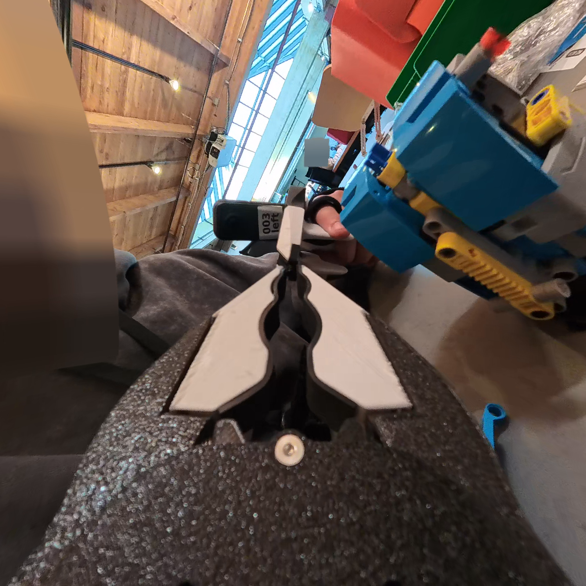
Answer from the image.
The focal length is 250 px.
point (560, 217) vs point (198, 61) nearer	point (560, 217)
point (503, 64) camera range (inches)	9.0
distance between point (482, 29) and point (175, 76) (inches)	181.7
dist point (503, 64) to point (198, 61) (inches)	196.9
